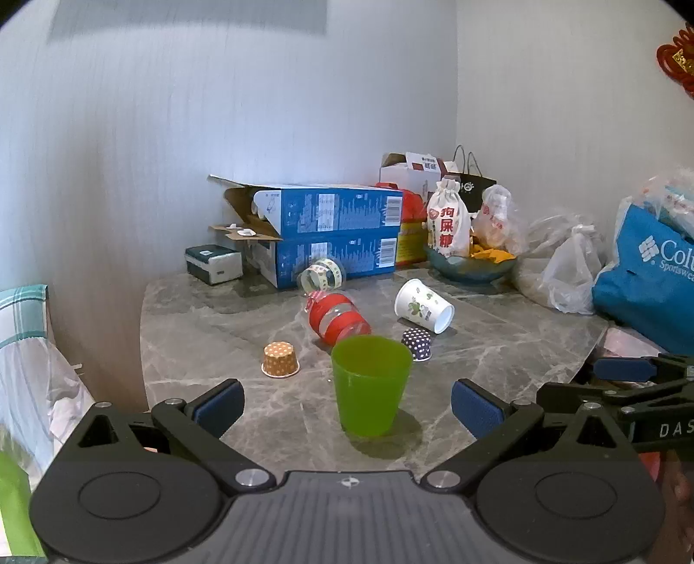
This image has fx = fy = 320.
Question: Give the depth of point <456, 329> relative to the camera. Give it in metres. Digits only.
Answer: 0.529

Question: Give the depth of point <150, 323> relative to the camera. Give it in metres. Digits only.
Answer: 0.498

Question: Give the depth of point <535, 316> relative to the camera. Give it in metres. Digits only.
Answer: 0.590

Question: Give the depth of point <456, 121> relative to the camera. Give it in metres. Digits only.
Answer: 1.116

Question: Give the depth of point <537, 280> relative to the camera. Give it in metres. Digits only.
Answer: 0.643

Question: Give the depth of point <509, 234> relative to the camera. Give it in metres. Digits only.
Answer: 0.693

